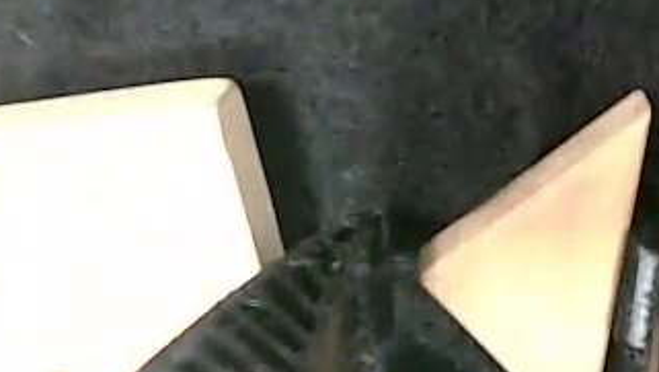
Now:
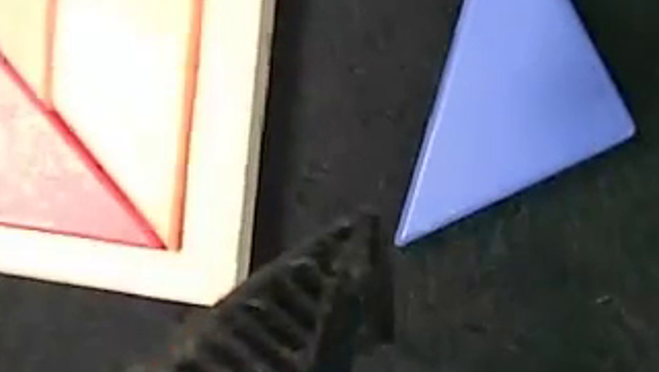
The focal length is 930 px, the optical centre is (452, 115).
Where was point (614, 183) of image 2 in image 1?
out of view
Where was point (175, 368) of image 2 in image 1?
on the gripper
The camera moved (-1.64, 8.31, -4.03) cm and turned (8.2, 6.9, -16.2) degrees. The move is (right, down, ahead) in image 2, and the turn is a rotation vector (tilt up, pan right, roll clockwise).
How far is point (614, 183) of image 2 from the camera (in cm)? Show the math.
Match in image 1: out of view, so can't triangulate
Depth ~ 17.1 cm
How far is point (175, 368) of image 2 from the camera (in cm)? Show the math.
Match in image 1: it moves with the camera, so can't triangulate
Depth ~ 9.7 cm
